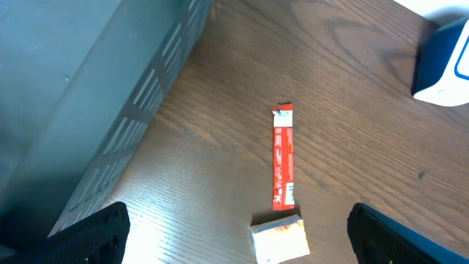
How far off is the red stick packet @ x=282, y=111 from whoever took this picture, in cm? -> It's about 35.9cm away.
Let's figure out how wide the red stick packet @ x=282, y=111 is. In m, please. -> 0.028m or so.
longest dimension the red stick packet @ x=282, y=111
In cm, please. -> Roughly 15.7cm at its longest.
